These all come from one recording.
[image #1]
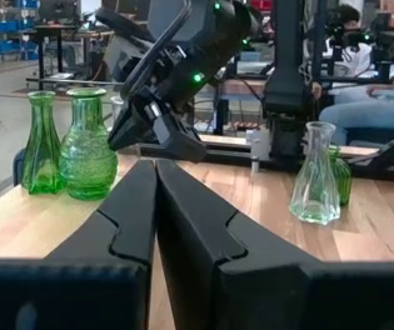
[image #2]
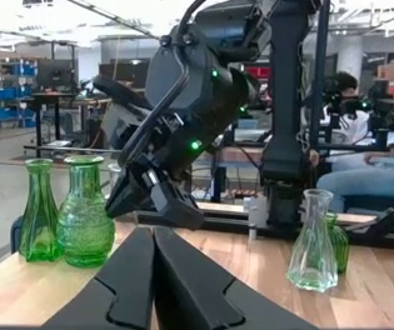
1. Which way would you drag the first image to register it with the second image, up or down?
down
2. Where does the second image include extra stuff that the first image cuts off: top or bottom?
top
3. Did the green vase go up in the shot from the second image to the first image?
yes
